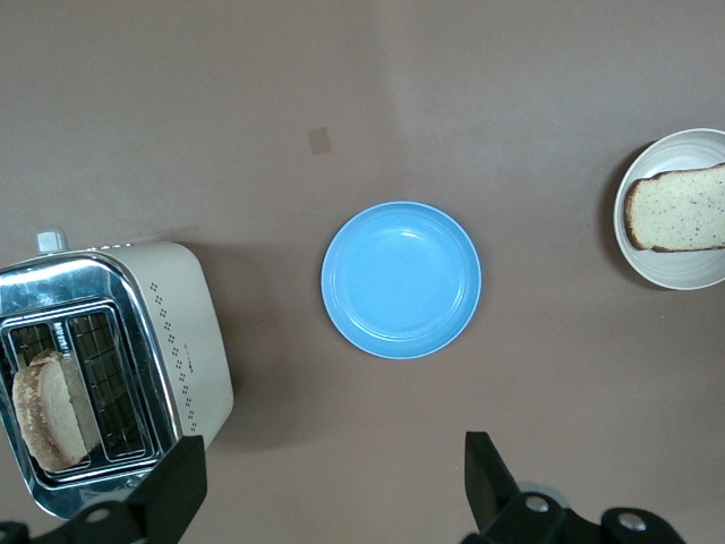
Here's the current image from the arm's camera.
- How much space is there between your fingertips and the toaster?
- roughly 0.301 meters
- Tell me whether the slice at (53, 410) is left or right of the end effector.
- left
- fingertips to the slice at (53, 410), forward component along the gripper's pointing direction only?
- roughly 0.194 meters
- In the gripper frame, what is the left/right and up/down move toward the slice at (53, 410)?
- 0.252 meters left / 0.067 meters down
